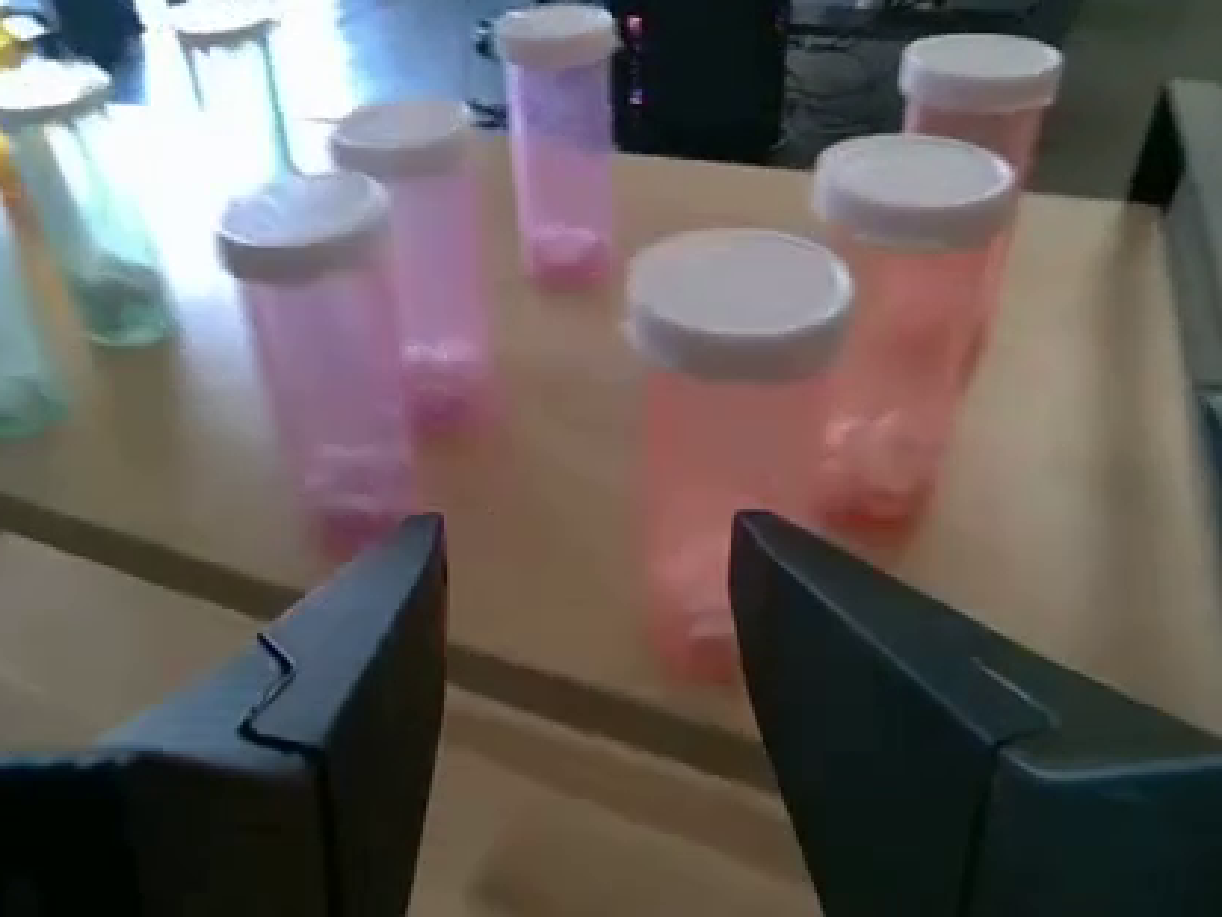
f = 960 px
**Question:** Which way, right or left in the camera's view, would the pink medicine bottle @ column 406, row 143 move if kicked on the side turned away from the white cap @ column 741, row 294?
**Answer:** right

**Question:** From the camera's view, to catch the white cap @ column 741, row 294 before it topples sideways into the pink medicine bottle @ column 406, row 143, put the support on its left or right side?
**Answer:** left

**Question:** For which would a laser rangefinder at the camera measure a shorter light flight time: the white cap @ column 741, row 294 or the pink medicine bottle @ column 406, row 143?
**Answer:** the white cap

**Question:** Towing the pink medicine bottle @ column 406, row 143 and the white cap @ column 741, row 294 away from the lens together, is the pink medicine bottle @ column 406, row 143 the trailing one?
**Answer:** no

